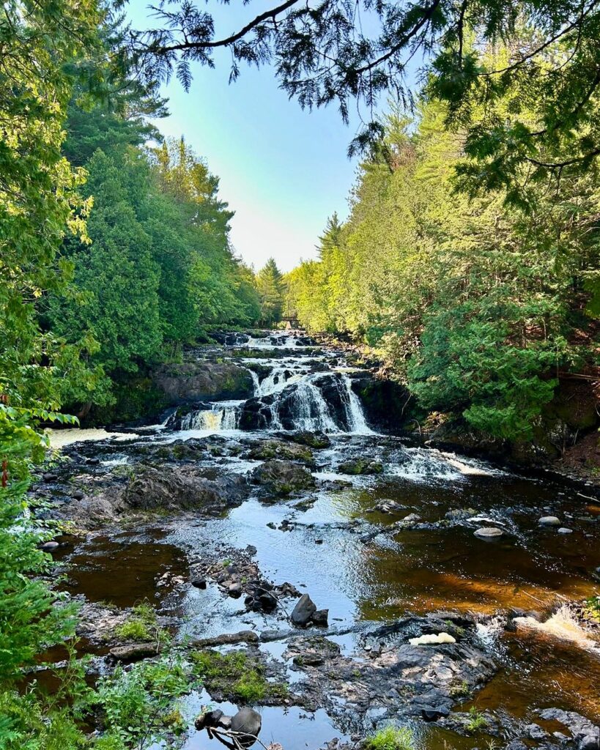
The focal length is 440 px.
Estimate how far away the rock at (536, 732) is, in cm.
424.2
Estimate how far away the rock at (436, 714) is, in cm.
446.5
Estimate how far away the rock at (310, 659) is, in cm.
529.7
